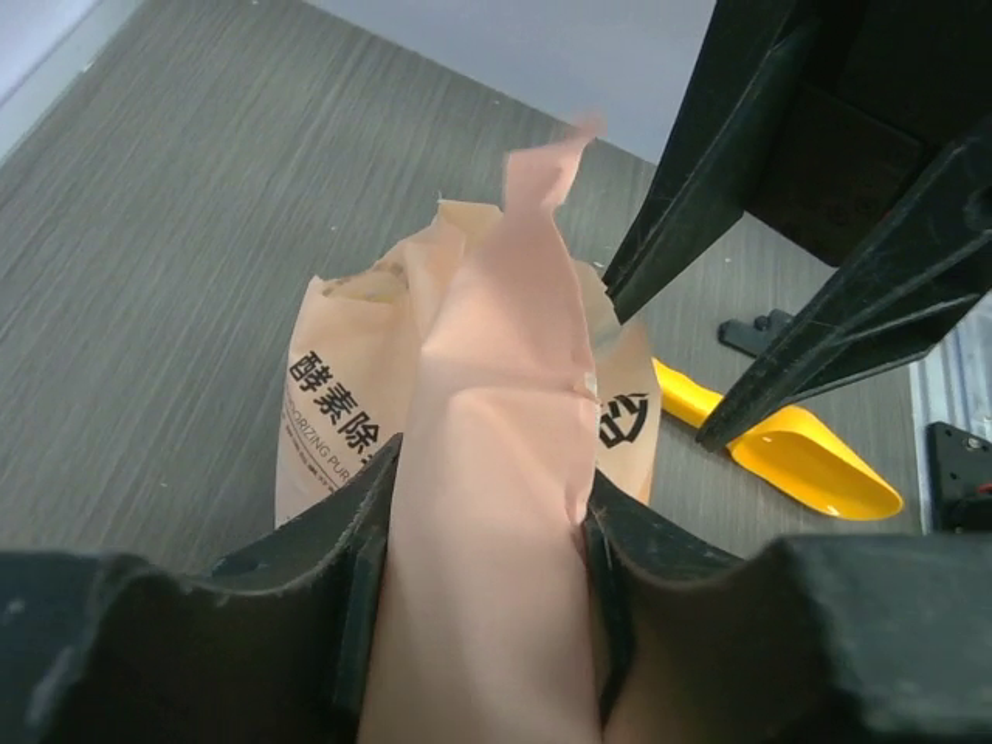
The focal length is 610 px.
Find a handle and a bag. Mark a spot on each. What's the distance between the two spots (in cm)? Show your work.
Handle: at (687, 399), depth ≈ 42.3 cm
Bag: at (363, 326), depth ≈ 18.4 cm
Difference in the image plane ≈ 17.5 cm
Depth difference = 42.3 − 18.4 = 23.9 cm
Straight-line distance = √(difference in the image plane² + depth difference²) = √(17.5² + 23.9²) = 29.6 cm
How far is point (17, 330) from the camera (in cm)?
33.5
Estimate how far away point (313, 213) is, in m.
0.423
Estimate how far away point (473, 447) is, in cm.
10.6
